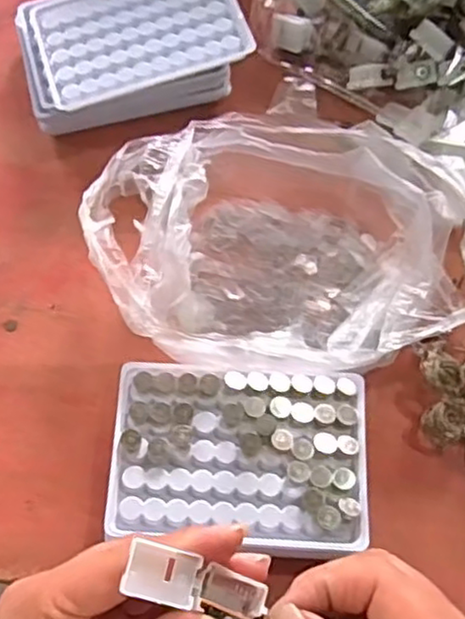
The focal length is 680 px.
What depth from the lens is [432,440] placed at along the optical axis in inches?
14.66

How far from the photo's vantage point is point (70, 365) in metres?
0.394

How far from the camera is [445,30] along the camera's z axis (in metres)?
0.479

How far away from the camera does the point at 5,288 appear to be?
1.363 feet

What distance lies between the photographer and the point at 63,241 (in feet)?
1.409

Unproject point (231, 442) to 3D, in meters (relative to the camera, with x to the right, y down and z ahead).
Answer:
(-0.001, 0.069, 0.347)

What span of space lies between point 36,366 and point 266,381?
0.139m

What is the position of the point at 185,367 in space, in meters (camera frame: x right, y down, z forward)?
(-0.026, 0.032, 0.362)

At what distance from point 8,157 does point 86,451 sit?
0.706ft

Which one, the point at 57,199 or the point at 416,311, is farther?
the point at 57,199

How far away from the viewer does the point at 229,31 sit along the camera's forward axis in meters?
0.457

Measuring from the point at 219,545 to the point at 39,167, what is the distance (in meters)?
0.312

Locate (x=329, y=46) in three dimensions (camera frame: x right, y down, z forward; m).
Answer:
(0.063, -0.173, 0.485)

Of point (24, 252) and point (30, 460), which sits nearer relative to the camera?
point (30, 460)

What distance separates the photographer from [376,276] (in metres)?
0.413

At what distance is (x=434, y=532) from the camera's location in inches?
13.90

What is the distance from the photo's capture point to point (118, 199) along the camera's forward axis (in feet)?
1.328

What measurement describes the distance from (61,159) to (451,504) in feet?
1.063

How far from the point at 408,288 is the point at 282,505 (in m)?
0.137

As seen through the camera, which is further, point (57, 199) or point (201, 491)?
point (57, 199)

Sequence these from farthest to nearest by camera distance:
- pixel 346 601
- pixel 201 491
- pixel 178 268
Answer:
pixel 178 268 → pixel 201 491 → pixel 346 601

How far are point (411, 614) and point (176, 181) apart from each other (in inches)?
10.07

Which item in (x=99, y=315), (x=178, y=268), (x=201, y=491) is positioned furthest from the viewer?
(x=99, y=315)
